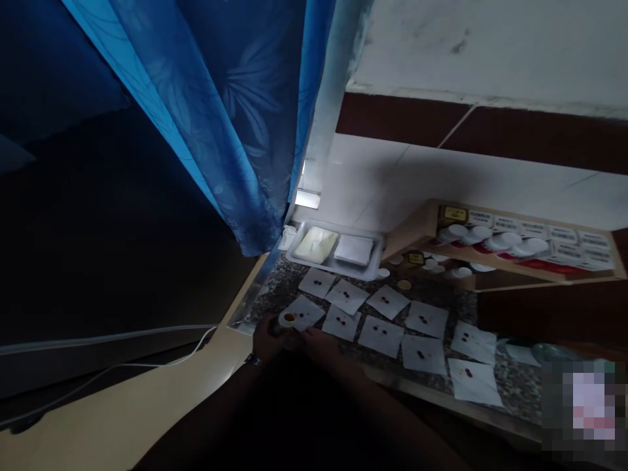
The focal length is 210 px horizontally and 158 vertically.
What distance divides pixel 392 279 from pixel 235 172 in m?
0.594

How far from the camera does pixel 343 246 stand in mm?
668

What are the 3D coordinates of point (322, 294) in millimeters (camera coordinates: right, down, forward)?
(19, 234, 626)

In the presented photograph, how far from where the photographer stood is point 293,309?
0.594 m

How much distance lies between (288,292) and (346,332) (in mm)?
206

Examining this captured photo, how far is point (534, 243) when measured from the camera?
0.427 m

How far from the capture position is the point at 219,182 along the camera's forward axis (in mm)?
416

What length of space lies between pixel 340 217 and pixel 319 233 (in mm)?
92

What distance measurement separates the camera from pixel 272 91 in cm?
21.3

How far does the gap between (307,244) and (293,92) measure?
0.466m

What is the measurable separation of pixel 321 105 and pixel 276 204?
0.870ft

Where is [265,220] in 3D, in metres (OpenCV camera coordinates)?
(-0.174, -0.066, 0.701)

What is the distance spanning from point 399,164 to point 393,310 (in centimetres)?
50.4

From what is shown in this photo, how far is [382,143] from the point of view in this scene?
362 mm

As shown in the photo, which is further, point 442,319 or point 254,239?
point 254,239

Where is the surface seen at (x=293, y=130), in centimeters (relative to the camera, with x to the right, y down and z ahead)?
(-3.2, -20.3, 30.0)

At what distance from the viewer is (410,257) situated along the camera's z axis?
63.9 centimetres

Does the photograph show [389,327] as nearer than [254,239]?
Yes

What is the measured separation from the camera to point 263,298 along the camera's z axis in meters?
0.605

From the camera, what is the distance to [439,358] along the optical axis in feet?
1.892
